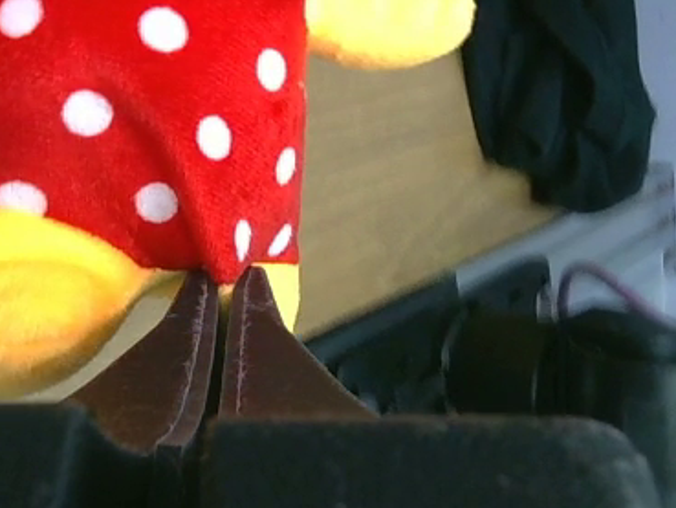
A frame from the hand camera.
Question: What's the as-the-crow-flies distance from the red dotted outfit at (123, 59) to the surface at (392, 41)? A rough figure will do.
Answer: Straight line: 6cm.

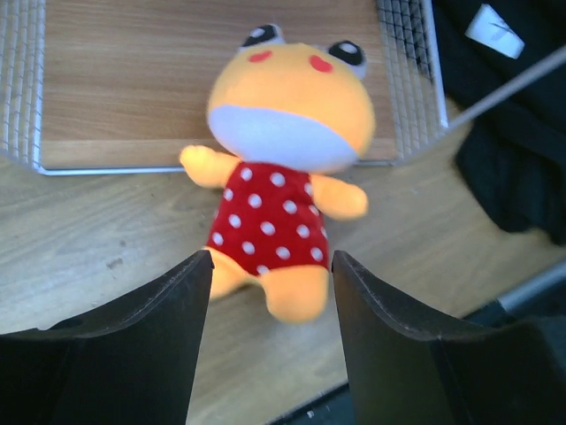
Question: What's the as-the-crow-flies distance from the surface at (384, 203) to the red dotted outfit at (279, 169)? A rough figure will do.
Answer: Straight line: 13cm.

